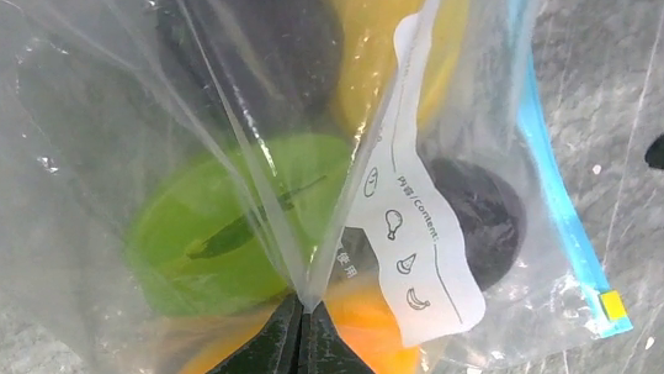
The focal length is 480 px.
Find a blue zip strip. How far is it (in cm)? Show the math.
Location: (579, 251)
Opposite edges: (523, 86), (615, 334)
Size in pixels = sqrt((615 - 523)^2 + (334 - 86)^2) = 265 px
Actual size: about 14.6 cm
Depth = focal length * actual size / size in pixels = 480 * 14.6 / 265 = 26.4 cm
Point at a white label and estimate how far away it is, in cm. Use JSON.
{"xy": [434, 298], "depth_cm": 16.3}
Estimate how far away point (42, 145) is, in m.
0.173
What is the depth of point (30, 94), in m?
0.168
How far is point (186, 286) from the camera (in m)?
0.174
